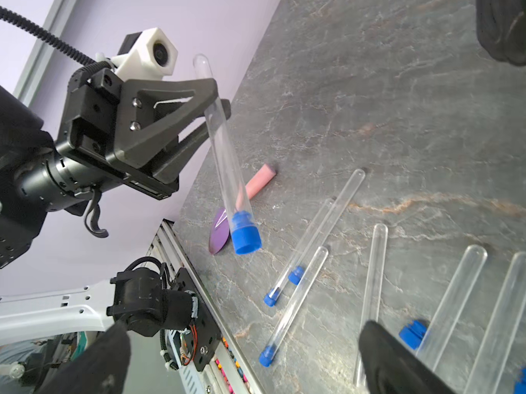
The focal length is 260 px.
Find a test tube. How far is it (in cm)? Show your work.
Location: (321, 254)
Opposite edges: (262, 365), (324, 247)
Apparent span = √((324 − 262)² + (365 − 247)²) = 133 px
True span ≈ 15.9 cm
Distance from the camera = focal length × true span ÷ apparent span = 260 × 15.9 ÷ 133 = 31.1 cm
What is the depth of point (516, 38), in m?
0.228
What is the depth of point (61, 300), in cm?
37.7
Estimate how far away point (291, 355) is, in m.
0.315
